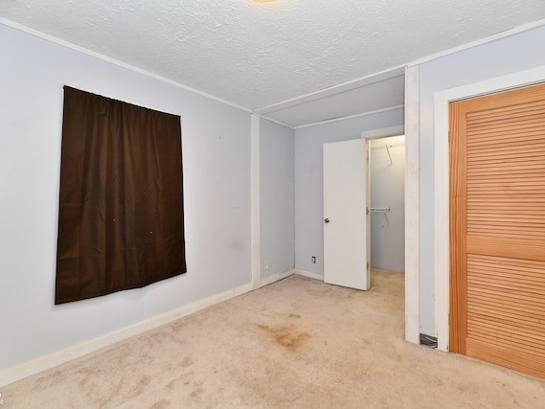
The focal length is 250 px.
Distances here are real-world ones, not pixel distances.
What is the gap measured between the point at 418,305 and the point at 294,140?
3.04 meters

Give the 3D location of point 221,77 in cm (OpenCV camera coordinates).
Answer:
(-49, -125, 252)

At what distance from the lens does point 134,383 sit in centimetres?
176

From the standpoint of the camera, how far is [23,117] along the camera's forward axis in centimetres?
186

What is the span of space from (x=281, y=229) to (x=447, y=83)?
2752mm

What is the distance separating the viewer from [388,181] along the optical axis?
4436 millimetres

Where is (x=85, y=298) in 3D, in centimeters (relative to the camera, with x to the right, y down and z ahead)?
(-148, 75, 207)

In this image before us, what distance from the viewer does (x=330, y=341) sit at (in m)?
2.23

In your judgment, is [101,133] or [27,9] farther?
[101,133]

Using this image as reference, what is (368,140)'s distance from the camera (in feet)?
11.6

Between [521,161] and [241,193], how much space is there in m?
2.74

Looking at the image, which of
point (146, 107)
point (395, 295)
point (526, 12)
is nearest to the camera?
point (526, 12)

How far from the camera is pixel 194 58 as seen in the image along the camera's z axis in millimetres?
2198

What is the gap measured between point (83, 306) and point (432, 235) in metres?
2.91

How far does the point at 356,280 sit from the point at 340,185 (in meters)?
1.36

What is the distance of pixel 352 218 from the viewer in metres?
3.57

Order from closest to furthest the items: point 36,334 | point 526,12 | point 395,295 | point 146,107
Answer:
point 526,12, point 36,334, point 146,107, point 395,295

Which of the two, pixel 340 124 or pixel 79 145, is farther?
pixel 340 124

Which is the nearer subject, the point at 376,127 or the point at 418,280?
the point at 418,280

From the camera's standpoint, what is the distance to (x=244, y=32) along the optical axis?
5.94 feet

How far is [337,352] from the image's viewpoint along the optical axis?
2058mm

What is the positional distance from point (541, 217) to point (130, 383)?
3.04m

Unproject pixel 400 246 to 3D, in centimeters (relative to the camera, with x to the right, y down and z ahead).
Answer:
(219, 72, 424)
